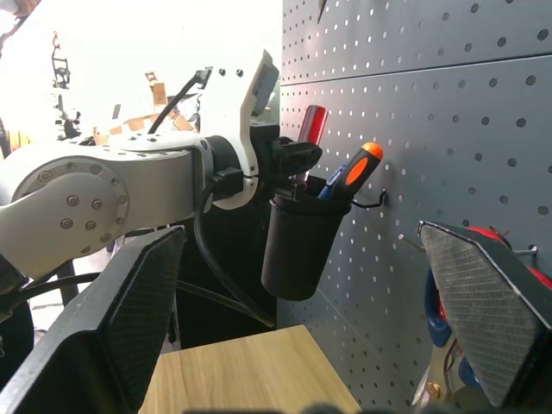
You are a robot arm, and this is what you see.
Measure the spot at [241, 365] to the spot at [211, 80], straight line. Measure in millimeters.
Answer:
413 mm
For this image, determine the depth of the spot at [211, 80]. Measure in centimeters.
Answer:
25 cm
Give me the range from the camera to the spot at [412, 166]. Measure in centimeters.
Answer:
29 cm
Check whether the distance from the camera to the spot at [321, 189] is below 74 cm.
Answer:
yes
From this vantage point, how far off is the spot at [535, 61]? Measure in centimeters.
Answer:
19 cm
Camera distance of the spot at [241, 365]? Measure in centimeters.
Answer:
50 cm
